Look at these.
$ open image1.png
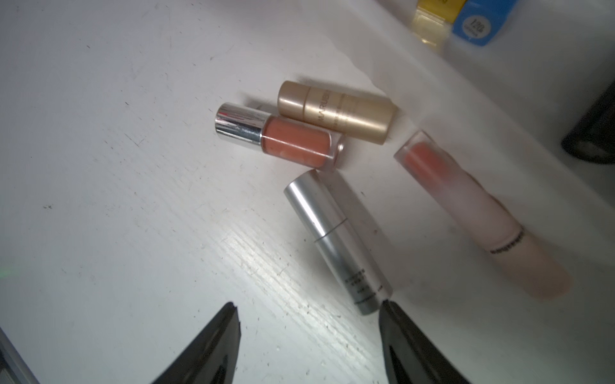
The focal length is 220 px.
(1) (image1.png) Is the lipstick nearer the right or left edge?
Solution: right
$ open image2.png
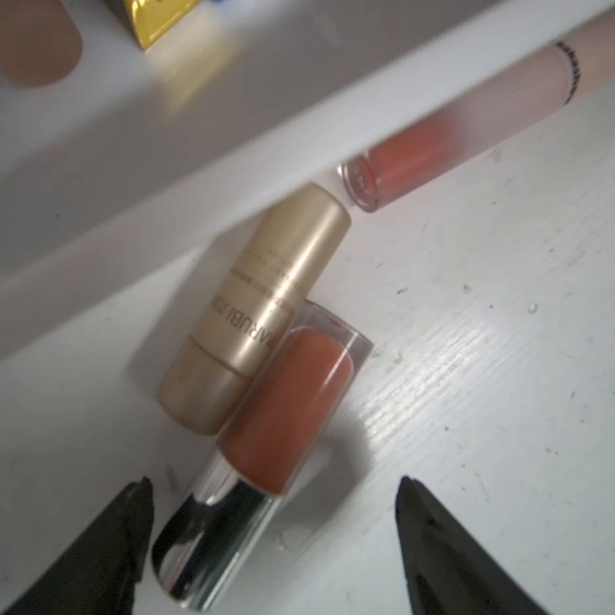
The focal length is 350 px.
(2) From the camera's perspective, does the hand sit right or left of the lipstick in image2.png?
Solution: right
